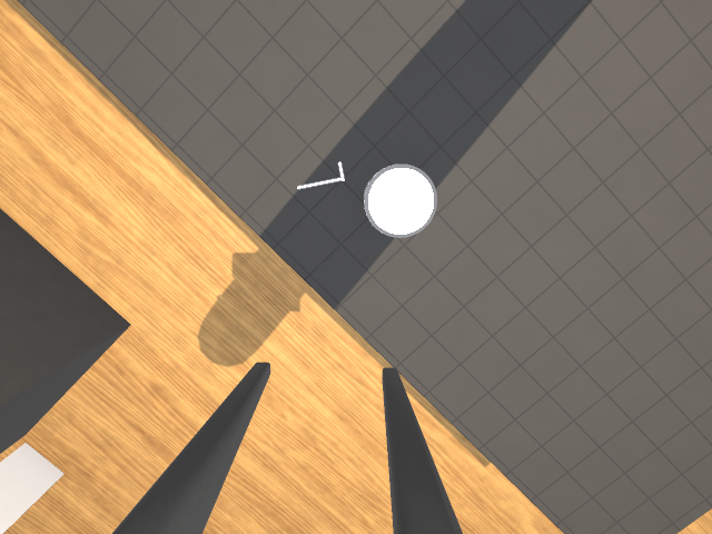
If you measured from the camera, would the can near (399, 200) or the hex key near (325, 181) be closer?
The can
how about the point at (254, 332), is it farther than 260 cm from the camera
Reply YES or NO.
NO
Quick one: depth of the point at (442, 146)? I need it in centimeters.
About 51.3 cm
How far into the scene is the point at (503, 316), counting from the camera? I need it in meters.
About 0.555 m
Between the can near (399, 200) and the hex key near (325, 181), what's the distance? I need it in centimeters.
About 13.6 cm
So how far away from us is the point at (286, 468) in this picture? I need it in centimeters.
About 148.4 cm
